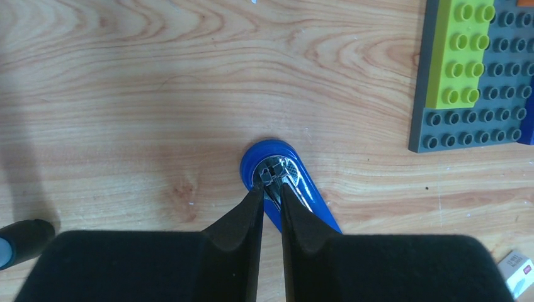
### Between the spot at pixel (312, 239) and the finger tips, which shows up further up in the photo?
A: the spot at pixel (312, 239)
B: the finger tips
B

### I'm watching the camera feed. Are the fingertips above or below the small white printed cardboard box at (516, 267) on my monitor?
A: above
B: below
A

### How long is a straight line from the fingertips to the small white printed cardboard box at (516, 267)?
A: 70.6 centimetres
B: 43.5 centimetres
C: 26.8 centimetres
C

